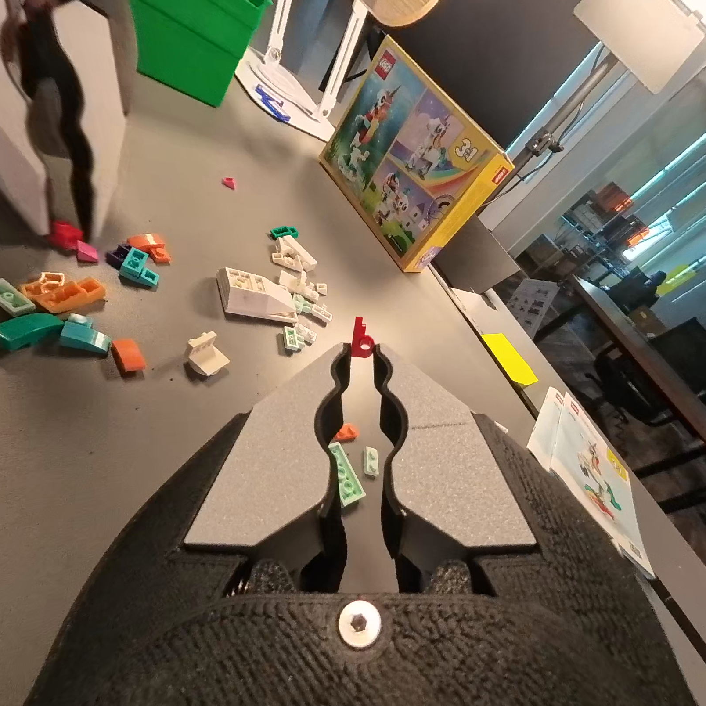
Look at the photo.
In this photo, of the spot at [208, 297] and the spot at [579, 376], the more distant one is the spot at [579, 376].
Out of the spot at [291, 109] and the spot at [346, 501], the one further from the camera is the spot at [291, 109].
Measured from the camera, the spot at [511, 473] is 0.075 m away.
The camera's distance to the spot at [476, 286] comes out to 0.526 m.
